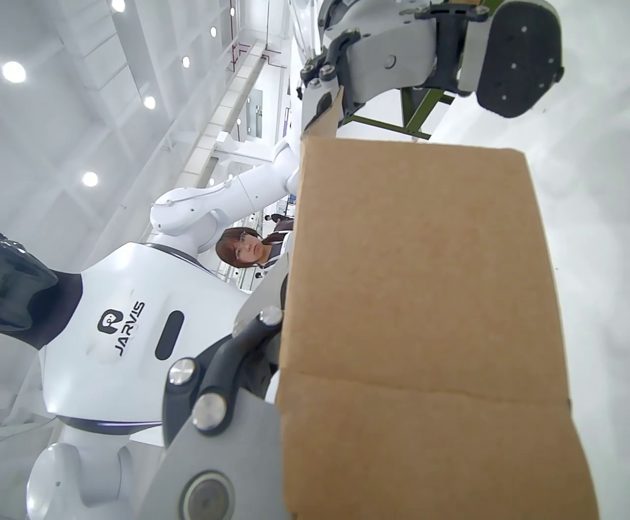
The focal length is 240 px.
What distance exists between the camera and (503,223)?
66 millimetres

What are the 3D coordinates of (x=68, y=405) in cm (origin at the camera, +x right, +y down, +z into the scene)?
(-32.0, 21.1, 28.5)

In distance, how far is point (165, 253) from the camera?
40.2cm

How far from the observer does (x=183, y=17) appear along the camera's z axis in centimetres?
407.1

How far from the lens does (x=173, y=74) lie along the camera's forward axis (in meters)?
4.397

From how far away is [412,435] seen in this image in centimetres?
4.7

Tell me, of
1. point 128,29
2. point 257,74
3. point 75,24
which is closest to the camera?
point 75,24

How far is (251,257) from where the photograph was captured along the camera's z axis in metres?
1.051

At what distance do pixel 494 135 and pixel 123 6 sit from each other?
17.257 ft

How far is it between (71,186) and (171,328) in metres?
4.707

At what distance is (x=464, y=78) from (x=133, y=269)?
453 millimetres

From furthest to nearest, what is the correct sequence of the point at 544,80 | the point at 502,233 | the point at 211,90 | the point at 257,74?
the point at 257,74
the point at 211,90
the point at 544,80
the point at 502,233

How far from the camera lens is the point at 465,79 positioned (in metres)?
0.133

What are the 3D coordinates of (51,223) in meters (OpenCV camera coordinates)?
(-3.777, -0.381, 3.256)

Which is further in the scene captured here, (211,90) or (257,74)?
(257,74)

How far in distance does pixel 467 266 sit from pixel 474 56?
13.8cm

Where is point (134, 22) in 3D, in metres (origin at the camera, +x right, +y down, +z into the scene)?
(-2.684, -3.544, 3.310)

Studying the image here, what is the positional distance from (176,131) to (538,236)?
6.218 meters

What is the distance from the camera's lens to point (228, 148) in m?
5.803

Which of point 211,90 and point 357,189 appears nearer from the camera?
point 357,189

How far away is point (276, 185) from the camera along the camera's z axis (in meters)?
0.518

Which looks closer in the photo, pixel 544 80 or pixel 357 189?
pixel 357 189

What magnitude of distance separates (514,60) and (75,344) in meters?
0.514
